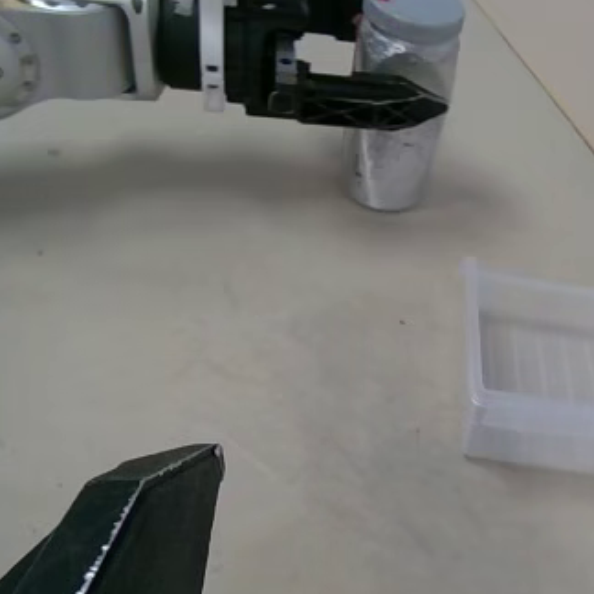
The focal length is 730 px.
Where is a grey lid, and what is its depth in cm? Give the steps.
Position in the image: (413, 10)
Edge pixels: (363, 0), (462, 20)
Size in the image = sqrt((462 - 363)**2 + (20 - 0)**2) = 101 px
Actual size ~ 4.9 cm
Depth = focal length * actual size / size in the image = 730 * 4.9 / 101 = 35.4 cm
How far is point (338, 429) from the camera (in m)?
0.317
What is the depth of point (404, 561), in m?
0.282
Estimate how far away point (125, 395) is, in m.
0.308
